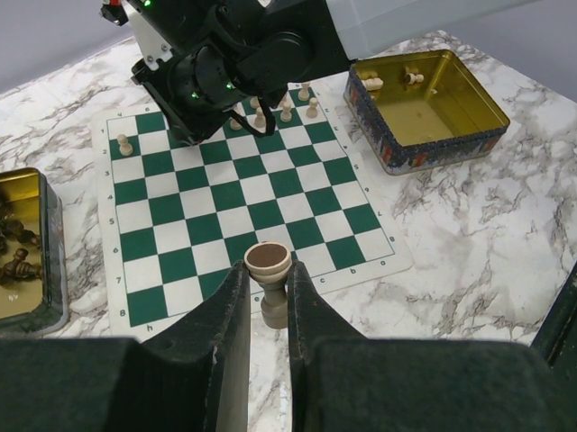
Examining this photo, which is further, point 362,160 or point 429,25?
point 362,160

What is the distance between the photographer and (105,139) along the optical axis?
0.513 metres

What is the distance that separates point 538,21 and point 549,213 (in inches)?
13.80

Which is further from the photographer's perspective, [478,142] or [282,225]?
[478,142]

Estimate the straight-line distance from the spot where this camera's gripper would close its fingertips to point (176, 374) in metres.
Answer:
0.105

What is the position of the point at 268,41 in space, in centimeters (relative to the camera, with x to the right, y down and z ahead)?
(-1.4, -12.1, 27.2)

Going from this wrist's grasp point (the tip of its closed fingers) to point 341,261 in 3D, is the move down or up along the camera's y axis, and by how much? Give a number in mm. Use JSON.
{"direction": "down", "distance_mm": 31}

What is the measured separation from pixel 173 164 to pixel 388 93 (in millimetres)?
347

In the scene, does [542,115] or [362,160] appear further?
[542,115]

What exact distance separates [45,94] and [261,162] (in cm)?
32.7

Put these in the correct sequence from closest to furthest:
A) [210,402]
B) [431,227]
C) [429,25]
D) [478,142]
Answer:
[210,402] → [429,25] → [431,227] → [478,142]

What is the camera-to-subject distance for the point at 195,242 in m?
0.443

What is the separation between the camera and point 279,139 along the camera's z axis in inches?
21.06

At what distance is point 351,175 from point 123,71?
37.7cm

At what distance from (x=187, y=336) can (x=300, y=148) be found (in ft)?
1.536

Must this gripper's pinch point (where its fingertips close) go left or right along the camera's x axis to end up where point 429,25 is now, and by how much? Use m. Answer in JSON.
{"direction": "right", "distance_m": 0.099}

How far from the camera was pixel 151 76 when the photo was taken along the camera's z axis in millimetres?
376

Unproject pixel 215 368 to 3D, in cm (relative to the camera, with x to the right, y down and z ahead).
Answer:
(-1.2, 2.5, 6.2)

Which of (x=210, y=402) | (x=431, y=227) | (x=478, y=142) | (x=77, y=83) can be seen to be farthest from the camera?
(x=77, y=83)

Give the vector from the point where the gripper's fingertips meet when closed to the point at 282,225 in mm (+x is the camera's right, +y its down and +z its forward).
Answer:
(0, -9, 314)

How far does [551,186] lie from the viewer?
1.743ft

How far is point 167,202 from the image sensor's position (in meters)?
0.468

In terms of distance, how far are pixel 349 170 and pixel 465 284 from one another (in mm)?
198

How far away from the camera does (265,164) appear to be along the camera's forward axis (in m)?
0.511

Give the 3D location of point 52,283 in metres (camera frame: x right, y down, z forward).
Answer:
(-0.223, 0.064, 0.366)

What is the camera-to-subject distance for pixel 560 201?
51.9 centimetres

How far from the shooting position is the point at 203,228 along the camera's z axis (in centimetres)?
45.3
